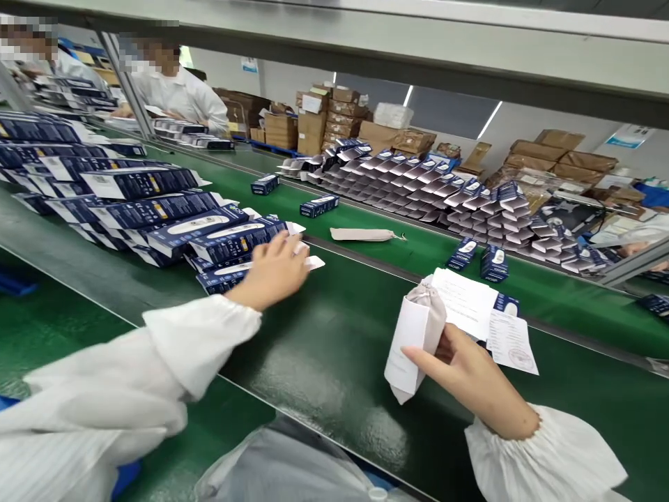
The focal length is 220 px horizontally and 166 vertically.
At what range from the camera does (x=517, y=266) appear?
642 mm

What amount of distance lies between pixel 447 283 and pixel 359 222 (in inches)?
16.94

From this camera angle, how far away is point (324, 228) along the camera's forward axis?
0.659m

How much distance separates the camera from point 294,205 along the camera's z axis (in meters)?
0.784

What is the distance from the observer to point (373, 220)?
29.60 inches

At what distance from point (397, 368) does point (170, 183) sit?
22.27 inches

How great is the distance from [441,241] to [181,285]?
0.670 m

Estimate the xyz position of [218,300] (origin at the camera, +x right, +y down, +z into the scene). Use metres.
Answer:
(-0.129, 0.074, 0.265)

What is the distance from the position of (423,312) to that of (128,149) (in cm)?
132.4

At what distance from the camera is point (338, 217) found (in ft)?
2.474

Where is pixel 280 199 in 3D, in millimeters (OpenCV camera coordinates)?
(-190, -248, 827)

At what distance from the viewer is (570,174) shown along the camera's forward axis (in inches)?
100.23

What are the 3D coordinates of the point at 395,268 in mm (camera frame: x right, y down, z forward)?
(149, 54, 514)

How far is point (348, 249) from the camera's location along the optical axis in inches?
22.55

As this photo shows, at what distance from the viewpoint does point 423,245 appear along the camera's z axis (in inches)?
25.34

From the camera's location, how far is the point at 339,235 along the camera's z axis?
602 millimetres
